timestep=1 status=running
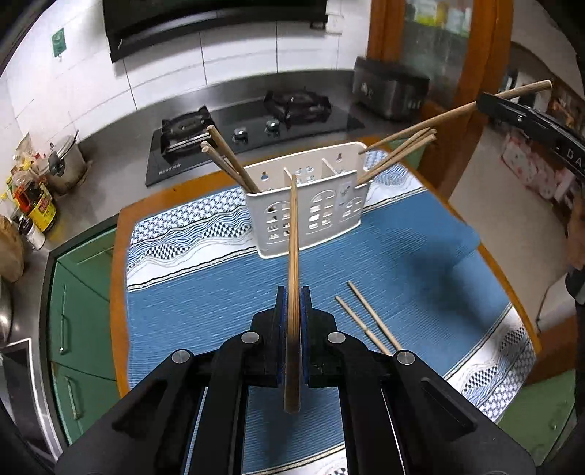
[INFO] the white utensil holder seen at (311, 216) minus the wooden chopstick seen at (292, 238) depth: 148 millimeters
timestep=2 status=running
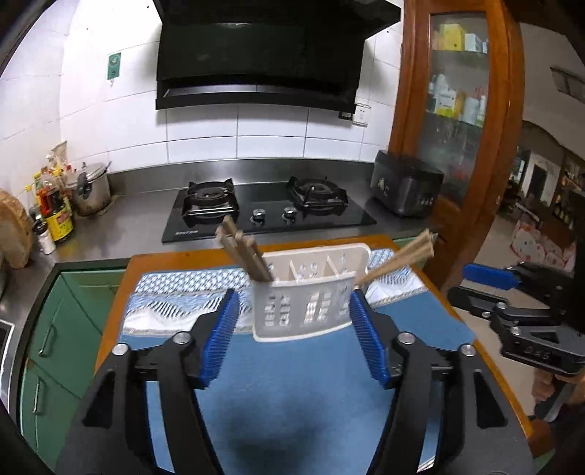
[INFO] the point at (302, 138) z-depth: 1019 millimeters
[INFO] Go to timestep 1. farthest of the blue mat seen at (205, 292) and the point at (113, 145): The point at (113, 145)
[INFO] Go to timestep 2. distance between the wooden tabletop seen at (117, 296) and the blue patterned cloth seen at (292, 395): 424 millimeters
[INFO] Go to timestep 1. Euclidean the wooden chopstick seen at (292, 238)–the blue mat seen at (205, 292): 227 millimeters
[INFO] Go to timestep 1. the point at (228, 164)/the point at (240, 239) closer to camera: The point at (228, 164)
